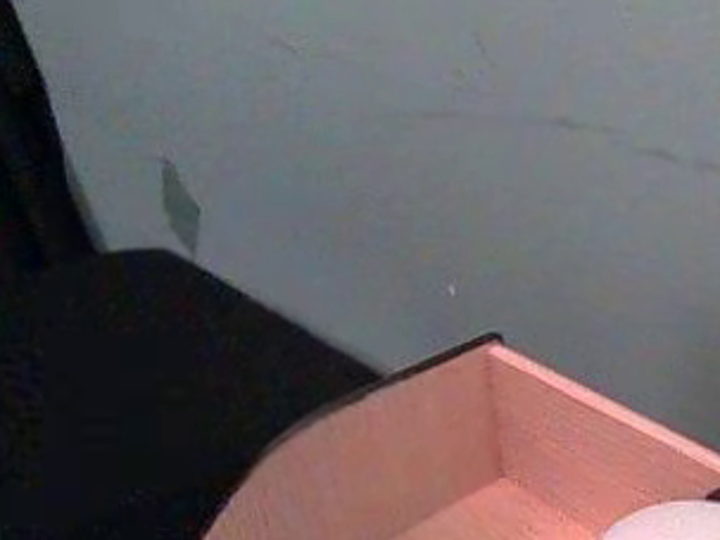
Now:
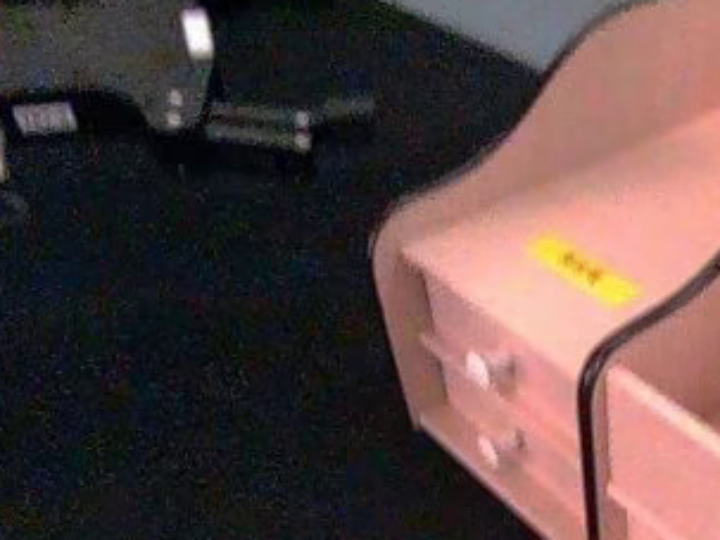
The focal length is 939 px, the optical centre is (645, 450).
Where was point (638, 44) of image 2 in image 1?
[345, 451]
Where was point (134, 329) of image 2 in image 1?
out of view
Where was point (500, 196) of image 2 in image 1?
out of view
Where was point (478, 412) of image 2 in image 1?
out of view
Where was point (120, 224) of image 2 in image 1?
out of view
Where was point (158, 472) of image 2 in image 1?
out of view
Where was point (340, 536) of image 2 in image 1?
out of view
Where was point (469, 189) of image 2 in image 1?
out of view
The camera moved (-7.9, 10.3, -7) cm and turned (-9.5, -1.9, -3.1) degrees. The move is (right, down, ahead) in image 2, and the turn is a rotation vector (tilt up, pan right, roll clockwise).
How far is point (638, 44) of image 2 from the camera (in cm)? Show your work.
Match in image 1: (345, 451)
Lens distortion: small
With the camera's turn undone = (345, 451) rotated by (9.5, 1.9, 3.1) degrees = (379, 279)
Parallax in x = 379 - 638 = -259 px
Pixels from centre = 379 - 645 = -266 px
Depth = (focal length · move right - pixels from centre · move ahead) / parallax = (939 · (-7.9) - (-266) · (-7)) / (-259) = (-7418.1 - 1862) / (-259) = -9280.1 / (-259) = 35.8 cm
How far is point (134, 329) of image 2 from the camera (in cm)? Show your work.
Match in image 1: out of view, so can't triangulate
Depth ≈ 43.4 cm
